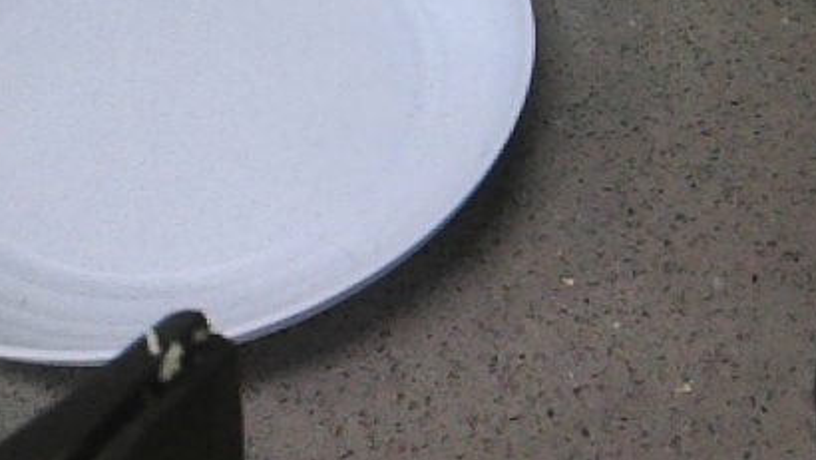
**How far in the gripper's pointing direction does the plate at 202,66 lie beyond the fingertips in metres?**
Roughly 0.219 m.

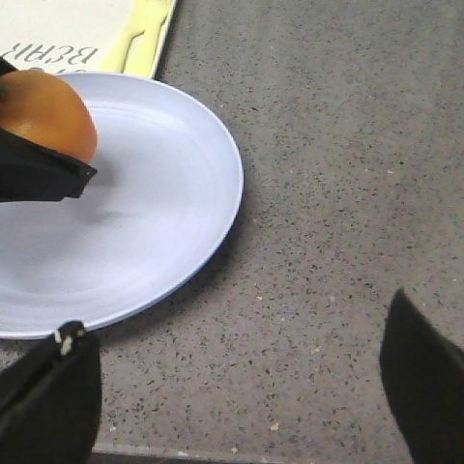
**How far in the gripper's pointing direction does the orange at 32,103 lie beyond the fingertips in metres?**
Roughly 0.161 m.

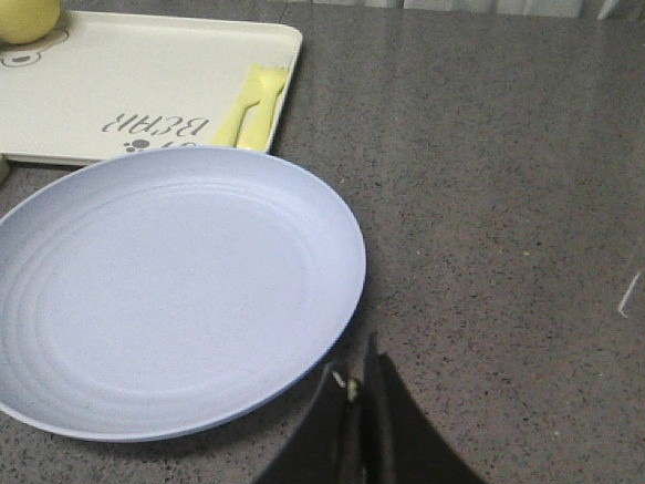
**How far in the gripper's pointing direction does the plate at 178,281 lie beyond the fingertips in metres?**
Roughly 0.214 m.

